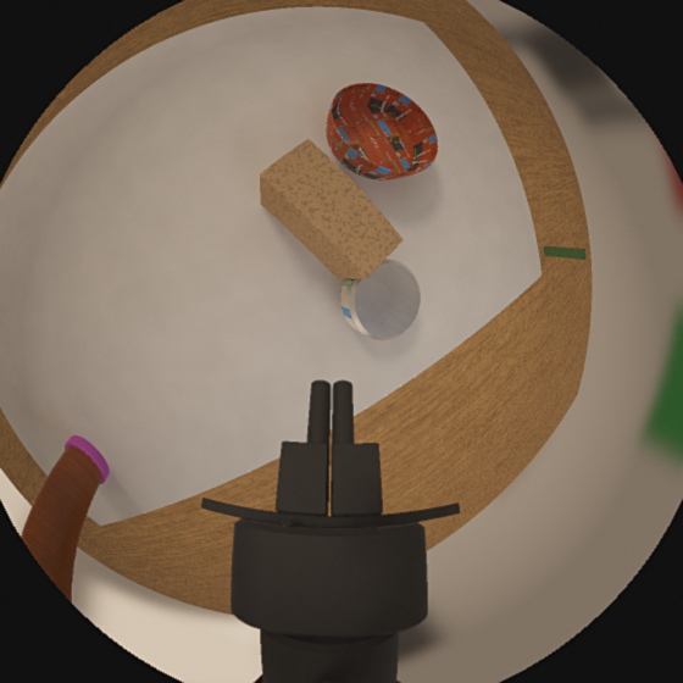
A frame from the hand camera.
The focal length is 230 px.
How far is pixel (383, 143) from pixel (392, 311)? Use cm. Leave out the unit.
20.6
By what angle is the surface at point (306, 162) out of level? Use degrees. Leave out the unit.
0
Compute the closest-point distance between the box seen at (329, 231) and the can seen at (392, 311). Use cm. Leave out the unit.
0.6
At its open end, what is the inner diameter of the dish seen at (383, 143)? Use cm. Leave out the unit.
12.5
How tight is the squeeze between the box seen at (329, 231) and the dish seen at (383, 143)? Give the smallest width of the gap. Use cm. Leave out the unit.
4.2
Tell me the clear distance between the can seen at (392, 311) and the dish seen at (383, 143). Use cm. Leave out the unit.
9.1
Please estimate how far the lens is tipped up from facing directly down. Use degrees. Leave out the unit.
24
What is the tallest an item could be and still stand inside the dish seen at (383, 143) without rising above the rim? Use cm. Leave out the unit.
4.0
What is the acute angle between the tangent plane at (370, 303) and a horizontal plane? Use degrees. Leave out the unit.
0
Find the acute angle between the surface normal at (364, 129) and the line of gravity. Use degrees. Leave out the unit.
0
